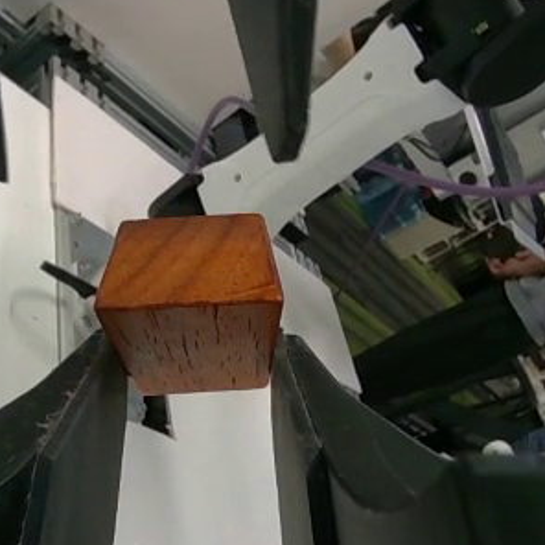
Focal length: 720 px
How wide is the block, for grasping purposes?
3.1 cm
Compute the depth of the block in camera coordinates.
12.1 cm
